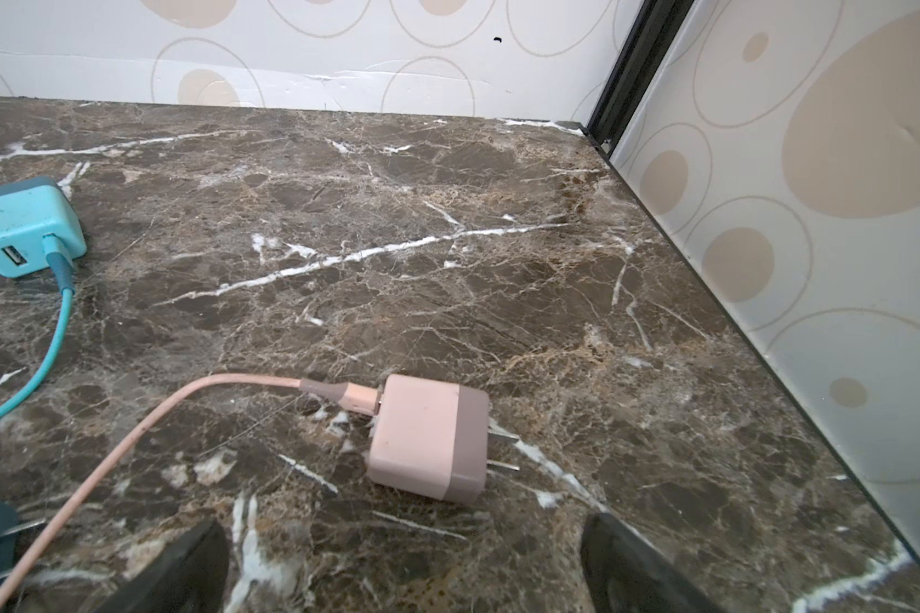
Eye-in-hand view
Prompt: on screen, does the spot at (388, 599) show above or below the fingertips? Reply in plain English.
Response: The spot at (388, 599) appears below the fingertips in the 2D image.

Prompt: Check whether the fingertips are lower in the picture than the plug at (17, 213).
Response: Yes.

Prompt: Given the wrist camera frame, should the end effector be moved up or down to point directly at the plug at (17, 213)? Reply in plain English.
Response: It has to go up to point at the plug at (17, 213).

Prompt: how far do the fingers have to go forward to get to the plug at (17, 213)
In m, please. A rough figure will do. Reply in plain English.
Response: 0.14 meters in the pointing direction.

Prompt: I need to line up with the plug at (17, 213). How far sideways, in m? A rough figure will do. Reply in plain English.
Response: Around 0.20 meters to the left.

